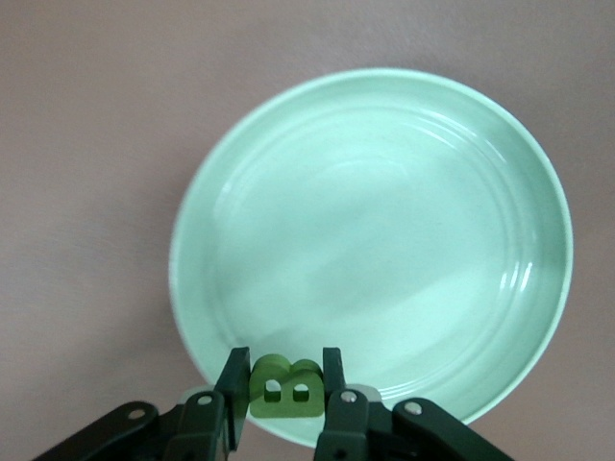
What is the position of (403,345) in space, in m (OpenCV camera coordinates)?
(0.054, 0.065, 0.214)

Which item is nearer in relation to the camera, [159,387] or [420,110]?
[420,110]

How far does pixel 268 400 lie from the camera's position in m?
0.147

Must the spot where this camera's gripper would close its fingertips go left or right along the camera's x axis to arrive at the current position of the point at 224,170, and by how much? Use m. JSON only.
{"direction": "left", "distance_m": 0.029}

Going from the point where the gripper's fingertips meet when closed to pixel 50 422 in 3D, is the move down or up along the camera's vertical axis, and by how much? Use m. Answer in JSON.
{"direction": "down", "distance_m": 0.056}

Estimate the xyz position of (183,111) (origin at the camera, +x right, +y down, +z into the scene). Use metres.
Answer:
(-0.064, -0.061, 0.187)

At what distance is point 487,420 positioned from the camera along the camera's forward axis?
23.3cm

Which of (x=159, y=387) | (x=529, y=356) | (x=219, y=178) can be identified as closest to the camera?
(x=219, y=178)

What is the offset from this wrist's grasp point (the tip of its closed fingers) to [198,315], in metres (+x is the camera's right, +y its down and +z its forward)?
(-0.046, -0.017, 0.025)

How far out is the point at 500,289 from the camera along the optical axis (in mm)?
202

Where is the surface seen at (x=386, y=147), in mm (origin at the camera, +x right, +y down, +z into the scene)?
(39, -43, 188)

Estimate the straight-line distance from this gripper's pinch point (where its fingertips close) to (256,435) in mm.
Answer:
97

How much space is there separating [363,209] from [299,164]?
0.135 ft

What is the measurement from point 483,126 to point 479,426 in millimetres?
185

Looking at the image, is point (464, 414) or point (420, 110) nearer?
point (420, 110)

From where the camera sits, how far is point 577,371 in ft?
0.746

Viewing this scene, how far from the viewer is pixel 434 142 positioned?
0.613 ft

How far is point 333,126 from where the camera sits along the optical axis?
0.183m

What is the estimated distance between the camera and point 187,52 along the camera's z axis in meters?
0.180

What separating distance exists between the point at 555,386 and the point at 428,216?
142mm

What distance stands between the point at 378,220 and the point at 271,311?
0.252 ft

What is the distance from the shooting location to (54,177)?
19.2 centimetres

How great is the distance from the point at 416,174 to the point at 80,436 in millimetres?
172

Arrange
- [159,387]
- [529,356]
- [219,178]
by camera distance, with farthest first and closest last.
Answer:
[159,387], [529,356], [219,178]

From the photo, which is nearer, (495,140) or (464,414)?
(495,140)

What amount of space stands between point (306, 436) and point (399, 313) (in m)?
0.085

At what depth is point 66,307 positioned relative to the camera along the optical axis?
0.682 ft
